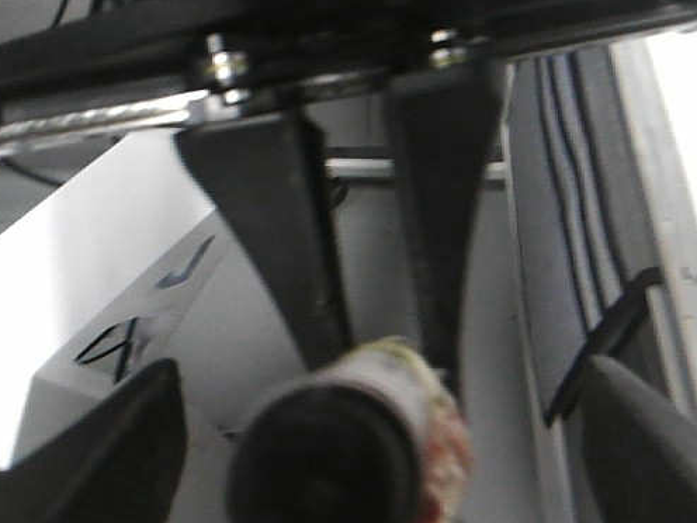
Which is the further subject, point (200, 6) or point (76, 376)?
point (76, 376)

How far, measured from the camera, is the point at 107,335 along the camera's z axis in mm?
502

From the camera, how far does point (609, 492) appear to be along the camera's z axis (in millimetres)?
100

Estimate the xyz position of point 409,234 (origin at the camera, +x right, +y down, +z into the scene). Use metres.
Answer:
(0.012, -0.005, 0.129)

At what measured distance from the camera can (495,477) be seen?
103.3 centimetres

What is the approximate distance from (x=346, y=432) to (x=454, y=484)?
29 millimetres

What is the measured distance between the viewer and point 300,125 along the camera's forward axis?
0.401ft

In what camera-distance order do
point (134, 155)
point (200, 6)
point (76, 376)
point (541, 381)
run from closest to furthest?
1. point (200, 6)
2. point (134, 155)
3. point (76, 376)
4. point (541, 381)

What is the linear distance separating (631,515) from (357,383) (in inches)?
1.59

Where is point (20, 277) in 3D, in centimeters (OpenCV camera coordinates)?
(-21.4, 1.0, 46.8)

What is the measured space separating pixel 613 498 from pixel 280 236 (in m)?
0.07

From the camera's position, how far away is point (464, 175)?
124mm

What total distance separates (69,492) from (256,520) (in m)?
0.02

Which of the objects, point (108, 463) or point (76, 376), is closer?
point (108, 463)

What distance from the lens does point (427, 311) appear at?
5.21 inches

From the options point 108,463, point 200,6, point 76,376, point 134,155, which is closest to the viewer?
point 108,463

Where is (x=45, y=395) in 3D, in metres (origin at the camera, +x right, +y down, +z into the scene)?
(-0.204, 0.090, 0.489)

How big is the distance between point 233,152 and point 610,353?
1.537ft

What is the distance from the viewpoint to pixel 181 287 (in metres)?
0.52

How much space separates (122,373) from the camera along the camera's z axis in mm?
569

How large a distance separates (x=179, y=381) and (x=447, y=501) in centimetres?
4.4

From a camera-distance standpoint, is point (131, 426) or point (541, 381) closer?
point (131, 426)

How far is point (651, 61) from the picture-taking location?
0.35 metres
